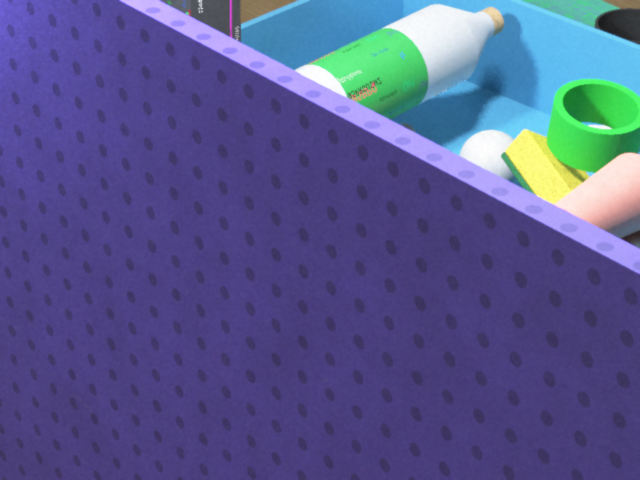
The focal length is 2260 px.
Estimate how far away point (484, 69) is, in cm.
253.0
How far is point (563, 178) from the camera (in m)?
2.206
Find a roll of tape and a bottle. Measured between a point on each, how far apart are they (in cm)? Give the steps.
Roll of tape: at (593, 108), depth ≈ 227.8 cm
Bottle: at (408, 59), depth ≈ 230.1 cm
Difference in the image plane ≈ 19.2 cm
Depth difference = 230.1 − 227.8 = 2.3 cm
Total distance = √(difference in the image plane² + depth difference²) = √(19.2² + 2.3²) = 19.3 cm
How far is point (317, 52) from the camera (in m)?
2.502
